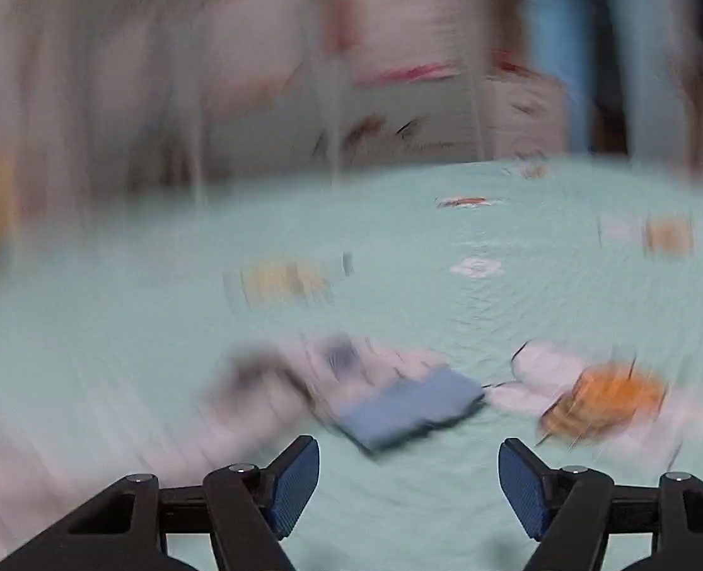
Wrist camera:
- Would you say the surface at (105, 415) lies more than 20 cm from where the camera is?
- yes
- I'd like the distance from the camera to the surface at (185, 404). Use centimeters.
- From the look of it, the surface at (185, 404) is 30.5 cm from the camera.
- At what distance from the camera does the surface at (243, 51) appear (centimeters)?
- The camera is separated from the surface at (243, 51) by 202.0 cm.
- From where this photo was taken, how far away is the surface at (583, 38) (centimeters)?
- In camera coordinates, the surface at (583, 38) has a depth of 340.2 cm.
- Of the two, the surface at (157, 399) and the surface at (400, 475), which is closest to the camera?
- Of the surface at (157, 399) and the surface at (400, 475), the one in front from the camera's view is the surface at (400, 475).
